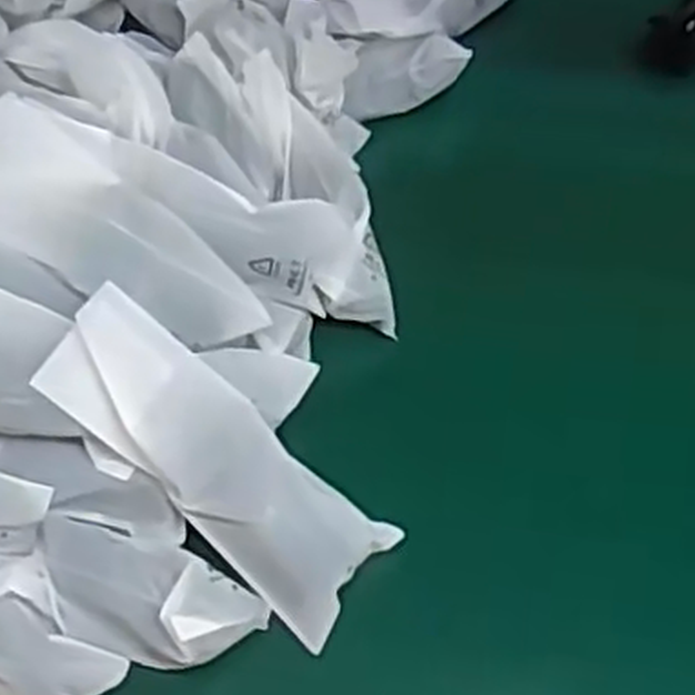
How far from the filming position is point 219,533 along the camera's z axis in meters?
0.414

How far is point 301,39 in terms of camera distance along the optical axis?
0.525 m

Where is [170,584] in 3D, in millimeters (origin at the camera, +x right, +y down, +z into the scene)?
(-65, 86, 388)

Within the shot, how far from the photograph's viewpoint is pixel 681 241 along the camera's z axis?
52.2 centimetres

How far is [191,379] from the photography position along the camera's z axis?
0.419 metres

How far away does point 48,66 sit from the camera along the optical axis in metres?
0.471

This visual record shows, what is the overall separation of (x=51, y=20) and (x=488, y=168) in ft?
0.755

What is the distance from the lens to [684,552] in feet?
1.454

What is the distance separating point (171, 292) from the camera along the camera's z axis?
42.8 cm

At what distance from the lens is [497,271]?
1.692ft

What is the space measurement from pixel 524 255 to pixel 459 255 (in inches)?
1.26

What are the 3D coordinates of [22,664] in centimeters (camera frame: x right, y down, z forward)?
(-11.4, 11.1, 37.2)

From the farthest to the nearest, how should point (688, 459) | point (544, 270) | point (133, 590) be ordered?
point (544, 270)
point (688, 459)
point (133, 590)

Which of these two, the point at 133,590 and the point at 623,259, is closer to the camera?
the point at 133,590

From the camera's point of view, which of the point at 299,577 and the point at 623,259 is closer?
the point at 299,577

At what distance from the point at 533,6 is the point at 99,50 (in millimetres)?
264

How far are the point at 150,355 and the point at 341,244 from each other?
10.2 centimetres

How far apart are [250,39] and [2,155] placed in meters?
0.136

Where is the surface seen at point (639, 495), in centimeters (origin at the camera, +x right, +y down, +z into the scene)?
(12.2, 6.2, 45.8)

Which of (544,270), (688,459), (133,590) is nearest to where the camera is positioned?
(133,590)

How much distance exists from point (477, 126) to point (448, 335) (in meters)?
0.132

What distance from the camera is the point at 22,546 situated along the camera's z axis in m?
0.407

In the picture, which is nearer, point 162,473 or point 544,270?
point 162,473
